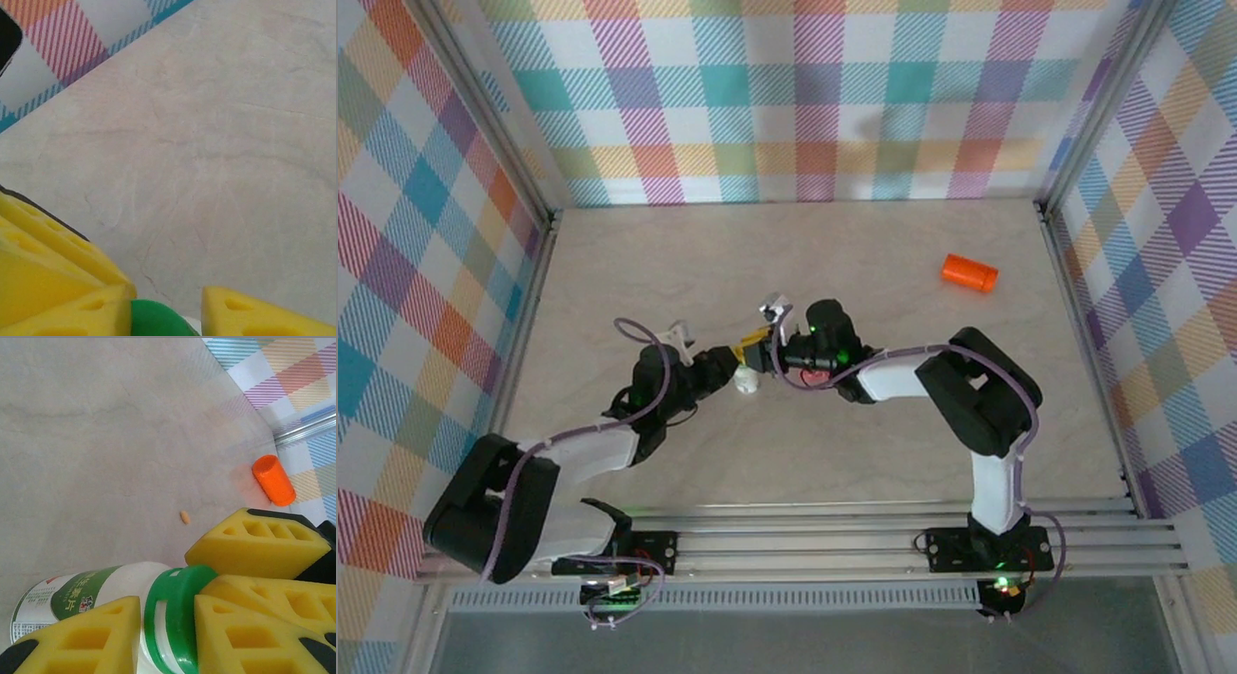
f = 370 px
Q: Tell me how far into the scene the spot at 138,272 sits, measured from the camera. Report lengths in cm. Digits only.
A: 24.3
Q: For the spot at 228,210 and the spot at 177,73, whose distance to the camera is larger?
A: spot at 177,73
Q: Is the spot at 281,65 nearer than 20 centimeters to the camera or not?
A: no
Q: i need the depth for the spot at 312,274
Report lengths in cm. Digits only.
A: 19.4
Q: Which lies at a shorter distance from the camera: the spot at 329,198 or the spot at 145,74?
A: spot at 329,198
